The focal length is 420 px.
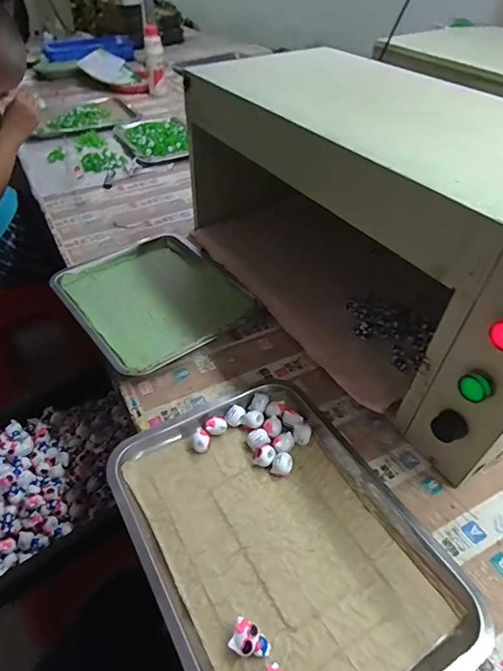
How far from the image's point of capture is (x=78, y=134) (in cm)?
130.0

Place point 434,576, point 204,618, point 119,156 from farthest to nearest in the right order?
point 119,156, point 434,576, point 204,618

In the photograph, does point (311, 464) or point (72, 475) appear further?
point (72, 475)

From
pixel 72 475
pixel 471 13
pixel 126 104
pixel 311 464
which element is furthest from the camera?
pixel 471 13

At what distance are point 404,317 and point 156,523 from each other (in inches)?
17.88

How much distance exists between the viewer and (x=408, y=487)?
0.471 metres

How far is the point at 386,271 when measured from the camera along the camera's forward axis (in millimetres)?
739

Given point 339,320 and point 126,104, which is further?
point 126,104

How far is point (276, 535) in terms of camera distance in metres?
0.421

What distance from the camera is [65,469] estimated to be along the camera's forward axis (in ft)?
2.081

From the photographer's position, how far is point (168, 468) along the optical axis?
0.468 m

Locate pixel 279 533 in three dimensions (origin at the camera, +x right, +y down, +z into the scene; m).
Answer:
(0.029, 0.205, 0.423)

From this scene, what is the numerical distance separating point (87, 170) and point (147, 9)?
0.953m

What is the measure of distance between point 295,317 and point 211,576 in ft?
1.252

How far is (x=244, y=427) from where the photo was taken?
1.665ft

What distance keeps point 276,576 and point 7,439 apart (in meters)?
0.549

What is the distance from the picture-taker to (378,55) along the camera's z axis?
2.744ft

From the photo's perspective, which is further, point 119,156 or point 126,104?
point 126,104

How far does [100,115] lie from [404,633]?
1611mm

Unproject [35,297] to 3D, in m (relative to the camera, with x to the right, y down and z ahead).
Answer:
(-0.683, -0.118, 1.306)

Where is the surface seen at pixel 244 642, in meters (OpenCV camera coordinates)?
(-0.006, 0.257, 0.335)

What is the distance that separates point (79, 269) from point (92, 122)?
2.872 feet

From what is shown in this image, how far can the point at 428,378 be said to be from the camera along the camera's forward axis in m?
0.457
